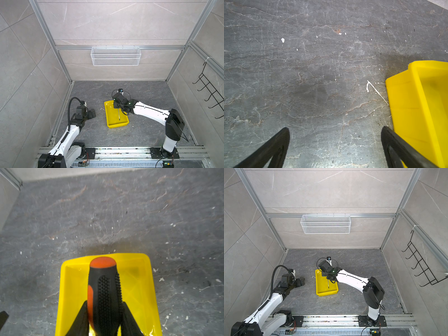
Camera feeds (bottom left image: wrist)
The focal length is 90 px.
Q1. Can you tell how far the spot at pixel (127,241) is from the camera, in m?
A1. 0.272 m

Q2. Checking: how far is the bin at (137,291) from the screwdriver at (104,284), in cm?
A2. 18.7 cm

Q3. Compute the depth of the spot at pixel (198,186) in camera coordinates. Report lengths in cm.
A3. 29.1 cm

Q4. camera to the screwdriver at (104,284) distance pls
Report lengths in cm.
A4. 7.0 cm

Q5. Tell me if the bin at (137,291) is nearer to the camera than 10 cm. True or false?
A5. false

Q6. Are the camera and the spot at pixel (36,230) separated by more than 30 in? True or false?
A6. false

